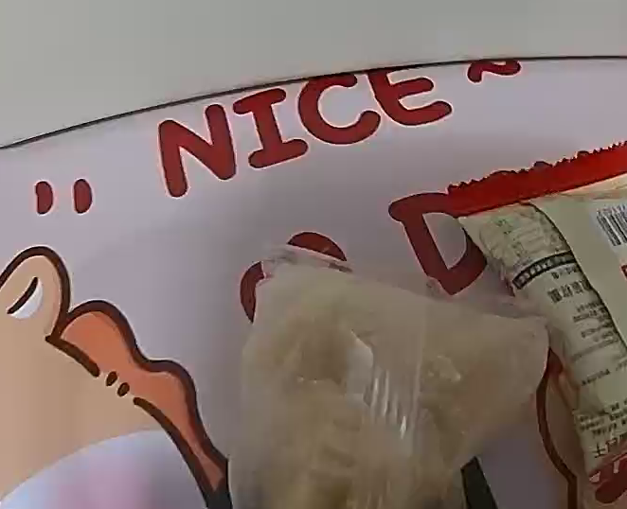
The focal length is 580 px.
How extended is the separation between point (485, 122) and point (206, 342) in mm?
108

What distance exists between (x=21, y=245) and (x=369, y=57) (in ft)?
0.41

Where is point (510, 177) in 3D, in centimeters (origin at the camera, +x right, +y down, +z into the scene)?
(5.4, -2.2, 15.4)

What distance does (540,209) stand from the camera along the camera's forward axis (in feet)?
0.47

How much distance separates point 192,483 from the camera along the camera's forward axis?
0.13 meters

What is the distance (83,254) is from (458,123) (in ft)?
0.39

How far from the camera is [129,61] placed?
162 mm

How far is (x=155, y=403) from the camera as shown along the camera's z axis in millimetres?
140

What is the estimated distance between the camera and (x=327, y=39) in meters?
0.17

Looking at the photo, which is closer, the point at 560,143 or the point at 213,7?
the point at 213,7

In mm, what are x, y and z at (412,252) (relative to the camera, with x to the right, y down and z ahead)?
(26, -1, 155)

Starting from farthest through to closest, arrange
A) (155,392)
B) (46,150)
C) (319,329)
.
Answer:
(46,150) > (155,392) > (319,329)

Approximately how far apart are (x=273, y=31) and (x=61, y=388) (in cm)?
11.6

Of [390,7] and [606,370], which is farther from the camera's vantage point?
[390,7]

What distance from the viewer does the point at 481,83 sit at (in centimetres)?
18.4

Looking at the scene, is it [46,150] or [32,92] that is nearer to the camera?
[32,92]

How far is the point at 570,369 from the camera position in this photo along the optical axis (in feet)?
0.40

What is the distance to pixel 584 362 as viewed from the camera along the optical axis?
120 mm

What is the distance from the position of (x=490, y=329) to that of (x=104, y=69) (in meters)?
0.13

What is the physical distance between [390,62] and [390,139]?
29 millimetres

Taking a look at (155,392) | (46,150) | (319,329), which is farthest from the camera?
(46,150)

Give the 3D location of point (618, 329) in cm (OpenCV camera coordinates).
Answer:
(7.1, 1.6, 12.3)

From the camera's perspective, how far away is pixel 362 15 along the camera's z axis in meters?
0.16
